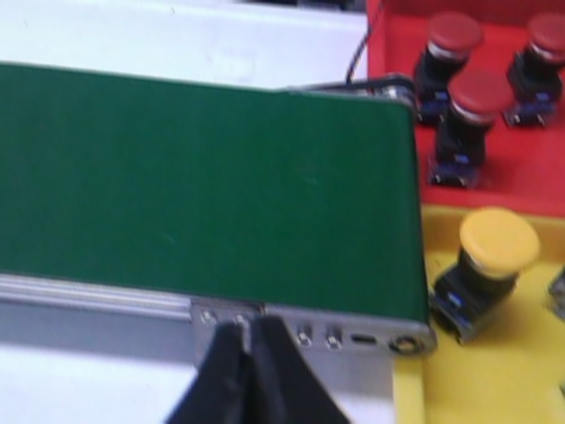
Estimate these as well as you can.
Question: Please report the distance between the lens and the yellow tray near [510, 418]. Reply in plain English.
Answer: 34.3 cm or so.

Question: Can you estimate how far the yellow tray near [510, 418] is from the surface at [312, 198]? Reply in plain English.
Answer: The distance is about 15.1 cm.

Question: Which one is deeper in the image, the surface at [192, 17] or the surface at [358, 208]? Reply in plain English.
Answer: The surface at [192, 17] sits farther back.

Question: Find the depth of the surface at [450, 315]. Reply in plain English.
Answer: About 35.7 cm.

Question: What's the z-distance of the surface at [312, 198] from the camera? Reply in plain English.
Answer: It's 33.6 cm away.

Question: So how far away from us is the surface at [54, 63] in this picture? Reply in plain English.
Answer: The depth is 49.8 cm.

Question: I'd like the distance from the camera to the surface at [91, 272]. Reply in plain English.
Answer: Roughly 29.9 cm.

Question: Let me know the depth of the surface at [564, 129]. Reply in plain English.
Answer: The depth is 48.2 cm.

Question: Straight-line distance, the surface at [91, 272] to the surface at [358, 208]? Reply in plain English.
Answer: Close to 13.7 cm.

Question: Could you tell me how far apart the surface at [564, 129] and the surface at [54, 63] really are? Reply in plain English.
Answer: The distance is about 38.9 cm.

